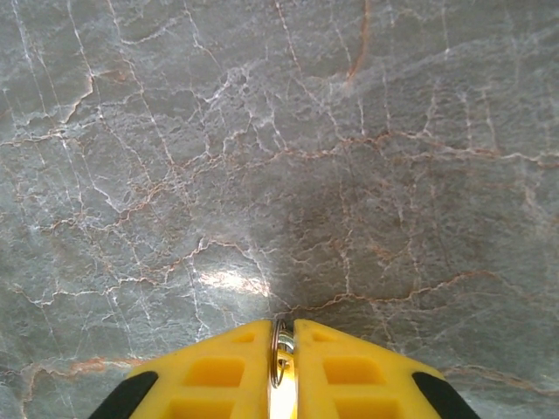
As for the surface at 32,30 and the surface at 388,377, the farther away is the surface at 32,30.
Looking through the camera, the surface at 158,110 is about 9.7 centimeters away.
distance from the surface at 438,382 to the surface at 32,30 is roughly 14.1 centimeters
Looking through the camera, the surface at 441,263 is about 8.2 centimeters away.
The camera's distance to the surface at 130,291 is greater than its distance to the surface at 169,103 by 2.1 centimeters.
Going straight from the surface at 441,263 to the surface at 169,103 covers 8.3 centimeters.
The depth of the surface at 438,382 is 6.0 centimeters.
